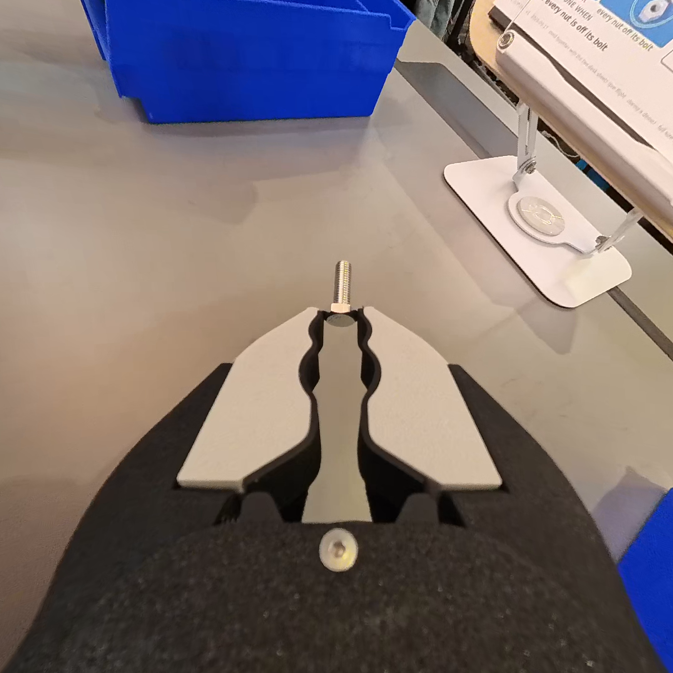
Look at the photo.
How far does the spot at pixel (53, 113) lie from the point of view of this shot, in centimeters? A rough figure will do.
around 29 centimeters
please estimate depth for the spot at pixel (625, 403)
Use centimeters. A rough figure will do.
around 28 centimeters
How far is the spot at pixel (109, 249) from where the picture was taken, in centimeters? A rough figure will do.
around 24 centimeters
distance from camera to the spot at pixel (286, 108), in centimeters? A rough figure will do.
around 35 centimeters
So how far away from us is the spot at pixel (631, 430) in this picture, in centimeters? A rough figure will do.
around 26 centimeters
